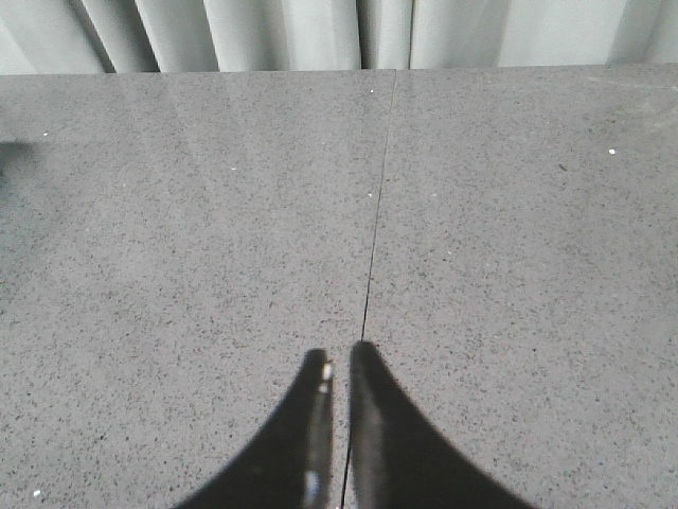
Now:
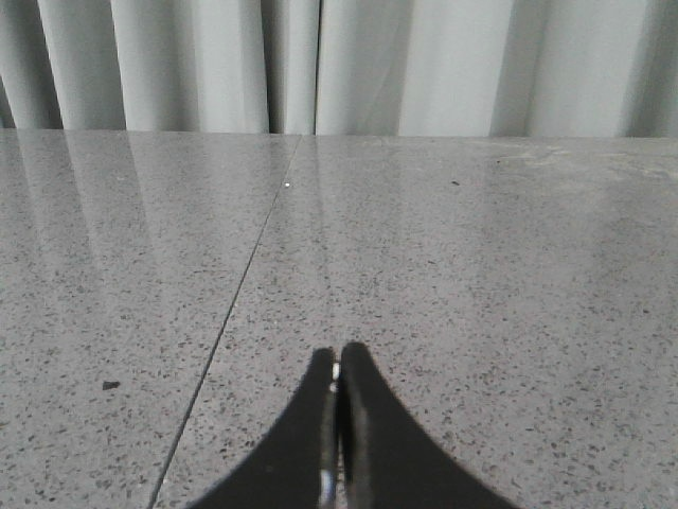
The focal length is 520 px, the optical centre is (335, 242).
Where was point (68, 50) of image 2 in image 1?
out of view
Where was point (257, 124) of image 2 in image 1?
[349, 61]
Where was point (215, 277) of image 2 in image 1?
[337, 328]
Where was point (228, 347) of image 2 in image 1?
hidden
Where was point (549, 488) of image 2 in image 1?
out of view
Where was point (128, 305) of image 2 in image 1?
[273, 366]
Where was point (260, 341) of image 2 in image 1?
hidden
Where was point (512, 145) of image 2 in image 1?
[631, 84]
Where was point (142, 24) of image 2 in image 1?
out of view
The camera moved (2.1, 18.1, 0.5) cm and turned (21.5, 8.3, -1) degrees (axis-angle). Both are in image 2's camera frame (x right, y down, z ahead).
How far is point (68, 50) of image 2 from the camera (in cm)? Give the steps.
In image 1: out of view, so can't triangulate
Estimated depth ≈ 66.6 cm
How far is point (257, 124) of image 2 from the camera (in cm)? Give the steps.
In image 1: (349, 61)
Lens distortion: small
Without the rotation = (349, 61) rotated by (-21.5, -8.3, 1) degrees = (275, 262)
Disparity in y = 262 - 124 = 138 px
Pixels from centre = 262 - 242 = 20 px
Depth = (focal length · move down - pixels from centre · move ahead) / disparity = (520 · 18.1 - 20 · 0.5) / 138 = (9412 - 10) / 138 = 9402 / 138 = 68.1 cm
